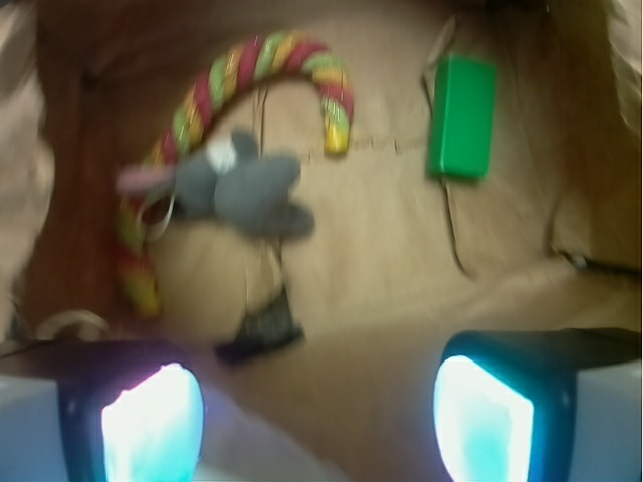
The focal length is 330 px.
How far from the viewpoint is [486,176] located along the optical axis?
0.187 metres

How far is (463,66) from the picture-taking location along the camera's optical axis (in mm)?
168

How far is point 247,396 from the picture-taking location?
187 millimetres

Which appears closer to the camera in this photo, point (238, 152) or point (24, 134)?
point (24, 134)

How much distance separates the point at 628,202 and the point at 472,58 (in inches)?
4.39

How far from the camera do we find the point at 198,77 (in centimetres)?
18.3

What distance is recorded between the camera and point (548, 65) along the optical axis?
0.565 feet

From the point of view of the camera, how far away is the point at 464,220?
0.610 ft

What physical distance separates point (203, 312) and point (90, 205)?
81 mm

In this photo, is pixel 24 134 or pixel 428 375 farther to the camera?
pixel 428 375

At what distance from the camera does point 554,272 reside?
173 mm

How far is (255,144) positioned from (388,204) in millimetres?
84

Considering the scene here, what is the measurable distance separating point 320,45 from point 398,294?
14.2cm

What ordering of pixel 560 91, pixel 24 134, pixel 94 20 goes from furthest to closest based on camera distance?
pixel 560 91
pixel 94 20
pixel 24 134

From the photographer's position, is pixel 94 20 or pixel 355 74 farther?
pixel 355 74

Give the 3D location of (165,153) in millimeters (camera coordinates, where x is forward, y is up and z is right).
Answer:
(172, 49, -74)

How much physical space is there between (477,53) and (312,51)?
0.096 m

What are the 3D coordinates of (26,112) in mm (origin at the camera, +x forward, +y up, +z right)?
(92, 40, -85)

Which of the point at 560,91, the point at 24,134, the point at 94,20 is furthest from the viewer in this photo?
the point at 560,91

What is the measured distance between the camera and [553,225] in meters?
0.181

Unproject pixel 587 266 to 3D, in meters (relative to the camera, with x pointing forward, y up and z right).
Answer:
(0.160, -0.011, 0.145)

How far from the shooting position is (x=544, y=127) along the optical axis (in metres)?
0.181

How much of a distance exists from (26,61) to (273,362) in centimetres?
17.0
